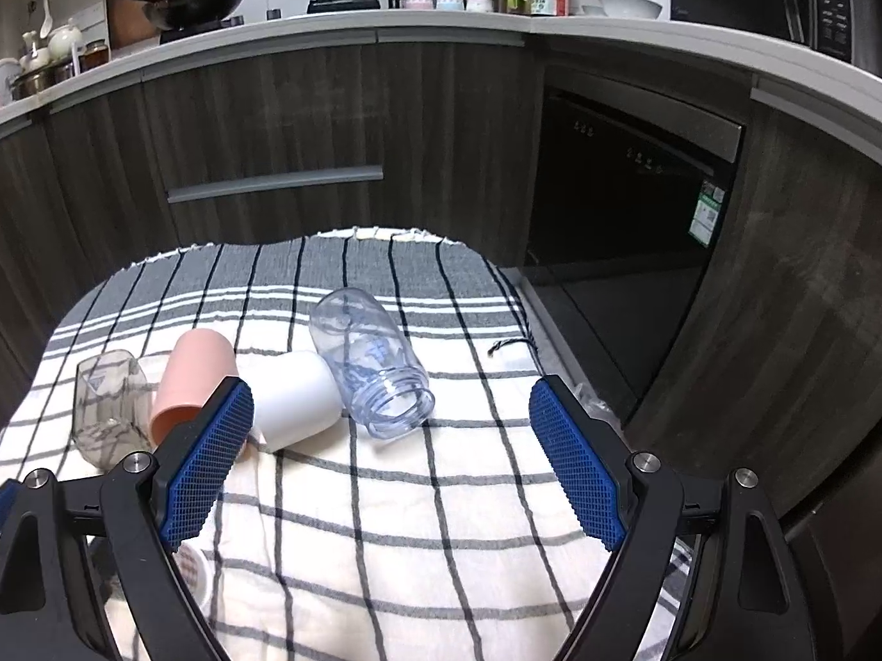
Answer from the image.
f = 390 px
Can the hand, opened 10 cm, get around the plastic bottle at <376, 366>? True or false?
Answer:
true
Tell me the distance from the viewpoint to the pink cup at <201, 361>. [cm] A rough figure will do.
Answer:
27 cm
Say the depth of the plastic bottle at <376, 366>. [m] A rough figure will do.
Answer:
0.27 m
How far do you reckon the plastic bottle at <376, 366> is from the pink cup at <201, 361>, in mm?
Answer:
136 mm
